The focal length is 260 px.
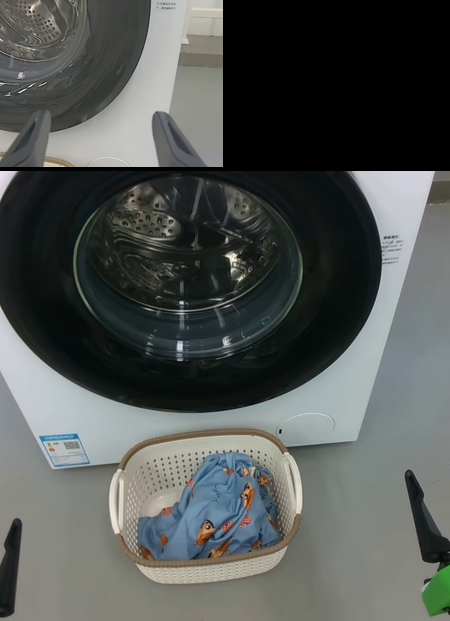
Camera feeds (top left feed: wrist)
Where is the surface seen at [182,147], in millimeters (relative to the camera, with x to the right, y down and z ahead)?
(24, 22, 94)

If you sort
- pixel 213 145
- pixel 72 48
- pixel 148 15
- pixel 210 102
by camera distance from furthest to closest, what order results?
pixel 210 102 → pixel 213 145 → pixel 72 48 → pixel 148 15

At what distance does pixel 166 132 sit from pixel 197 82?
41.47 inches

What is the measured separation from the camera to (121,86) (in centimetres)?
41.2

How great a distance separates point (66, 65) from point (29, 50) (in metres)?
0.092

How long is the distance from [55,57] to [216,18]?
3.206ft

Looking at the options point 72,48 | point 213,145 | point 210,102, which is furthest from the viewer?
point 210,102

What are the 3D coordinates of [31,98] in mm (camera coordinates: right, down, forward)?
(-145, 28, 461)

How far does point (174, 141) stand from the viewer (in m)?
0.095

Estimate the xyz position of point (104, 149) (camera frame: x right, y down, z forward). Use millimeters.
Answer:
(-17, 137, 547)

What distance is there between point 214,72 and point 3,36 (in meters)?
0.952

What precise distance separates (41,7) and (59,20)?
39 millimetres

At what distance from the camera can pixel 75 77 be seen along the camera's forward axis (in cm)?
43.6

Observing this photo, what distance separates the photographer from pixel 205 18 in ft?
4.383

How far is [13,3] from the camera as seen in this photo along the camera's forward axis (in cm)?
46.1

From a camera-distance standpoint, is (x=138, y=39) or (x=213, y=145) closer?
(x=138, y=39)

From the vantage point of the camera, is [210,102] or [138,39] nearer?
[138,39]

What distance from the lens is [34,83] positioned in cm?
46.9

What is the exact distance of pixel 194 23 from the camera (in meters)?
1.354

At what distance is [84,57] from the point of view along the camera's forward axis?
427mm

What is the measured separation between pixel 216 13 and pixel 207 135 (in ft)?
2.102

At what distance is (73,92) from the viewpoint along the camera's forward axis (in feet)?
1.447

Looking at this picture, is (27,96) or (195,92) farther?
(195,92)
